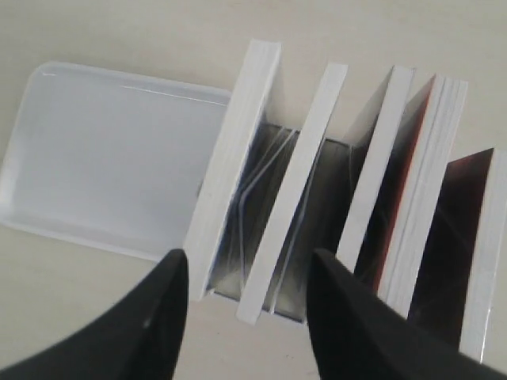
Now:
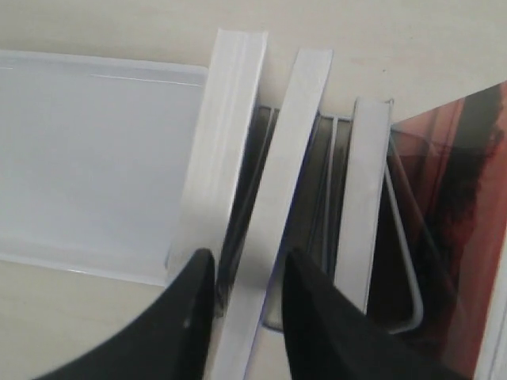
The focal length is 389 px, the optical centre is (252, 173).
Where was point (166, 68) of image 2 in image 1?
[194, 88]
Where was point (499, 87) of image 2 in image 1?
[426, 93]
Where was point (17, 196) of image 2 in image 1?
[55, 181]
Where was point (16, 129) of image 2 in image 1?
[63, 126]
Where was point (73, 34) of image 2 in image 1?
[121, 56]
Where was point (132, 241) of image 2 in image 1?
[149, 226]
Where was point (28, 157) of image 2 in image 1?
[69, 150]
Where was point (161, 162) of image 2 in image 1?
[181, 162]
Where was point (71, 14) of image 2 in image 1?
[122, 41]
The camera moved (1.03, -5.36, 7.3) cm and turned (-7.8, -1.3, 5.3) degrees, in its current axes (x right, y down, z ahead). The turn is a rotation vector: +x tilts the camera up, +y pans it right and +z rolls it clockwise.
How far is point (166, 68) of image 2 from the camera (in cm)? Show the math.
Same point in image 1: (194, 88)
Lens distortion: small
Without the rotation = (194, 88) rotated by (7.8, 1.3, -5.3) degrees = (191, 37)
Shift in y = 37 − 68 = -31 px
Pixels from centre = 37 − 173 = -136 px
Depth = (focal length × move down − pixels from centre × move ahead) / shift = (389 × (-5.36) − (-136) × 7.3) / (-31) = (-2085.04 − (-992.8)) / (-31) = -1092.24 / (-31) = 35.2 cm
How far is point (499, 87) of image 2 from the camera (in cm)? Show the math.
Same point in image 1: (426, 93)
Lens distortion: small
Without the rotation = (426, 93) rotated by (7.8, 1.3, -5.3) degrees = (433, 17)
Shift in y = 17 − 87 = -70 px
Pixels from centre = 17 − 173 = -156 px
Depth = (focal length × move down − pixels from centre × move ahead) / shift = (389 × (-5.36) − (-156) × 7.3) / (-70) = (-2085.04 − (-1138.8)) / (-70) = -946.24 / (-70) = 13.5 cm
